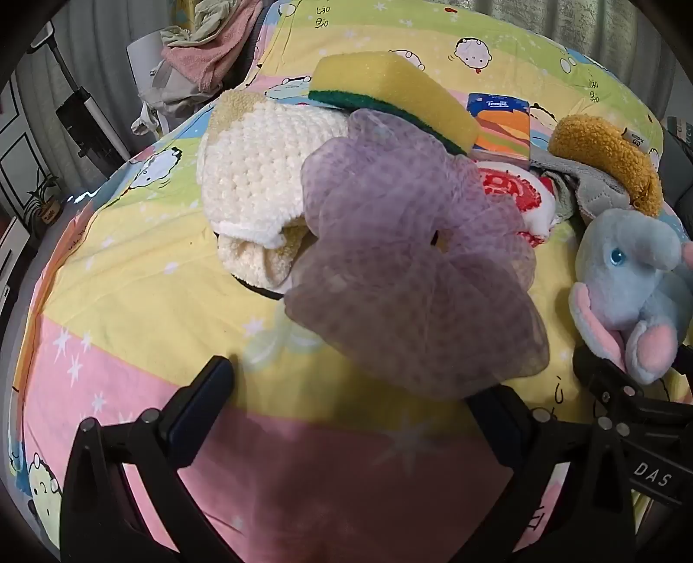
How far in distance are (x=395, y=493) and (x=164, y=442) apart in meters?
0.075

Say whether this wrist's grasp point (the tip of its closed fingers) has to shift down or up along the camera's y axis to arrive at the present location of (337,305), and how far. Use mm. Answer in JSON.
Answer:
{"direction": "up", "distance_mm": 30}

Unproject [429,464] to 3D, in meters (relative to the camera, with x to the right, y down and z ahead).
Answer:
(0.029, 0.063, 0.075)

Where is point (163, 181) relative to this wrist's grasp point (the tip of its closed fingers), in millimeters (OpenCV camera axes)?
(-159, -123, 46)

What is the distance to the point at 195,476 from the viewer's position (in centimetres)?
6.8

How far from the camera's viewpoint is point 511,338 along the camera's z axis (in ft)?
0.201

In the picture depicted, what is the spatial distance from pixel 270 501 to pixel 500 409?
83mm

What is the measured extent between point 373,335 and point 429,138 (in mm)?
73

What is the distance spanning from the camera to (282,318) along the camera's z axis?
108mm

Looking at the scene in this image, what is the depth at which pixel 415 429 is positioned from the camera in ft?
0.271

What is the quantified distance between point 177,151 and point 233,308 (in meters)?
0.214

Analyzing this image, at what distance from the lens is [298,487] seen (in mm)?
70

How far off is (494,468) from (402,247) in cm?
9.0

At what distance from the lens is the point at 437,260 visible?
0.225 feet

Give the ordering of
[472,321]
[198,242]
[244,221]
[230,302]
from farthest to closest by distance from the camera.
[198,242] → [230,302] → [244,221] → [472,321]

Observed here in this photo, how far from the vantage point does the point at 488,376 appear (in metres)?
0.063

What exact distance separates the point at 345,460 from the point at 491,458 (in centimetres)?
5.6

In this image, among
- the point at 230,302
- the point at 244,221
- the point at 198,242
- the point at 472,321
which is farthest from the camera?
the point at 198,242

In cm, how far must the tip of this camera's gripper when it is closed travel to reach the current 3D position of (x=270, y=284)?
5.1

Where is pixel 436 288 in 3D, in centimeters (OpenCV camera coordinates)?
(2.3, 0.1, 6.6)

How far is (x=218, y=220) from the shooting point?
0.089 metres

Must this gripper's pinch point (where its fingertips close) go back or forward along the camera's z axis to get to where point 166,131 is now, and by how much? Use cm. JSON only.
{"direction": "forward", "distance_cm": 26.3}

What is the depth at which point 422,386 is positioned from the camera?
6.5 centimetres

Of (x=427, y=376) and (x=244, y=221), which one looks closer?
(x=427, y=376)

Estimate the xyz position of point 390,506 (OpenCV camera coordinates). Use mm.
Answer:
(15, 76, 66)

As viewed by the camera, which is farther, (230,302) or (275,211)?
(230,302)
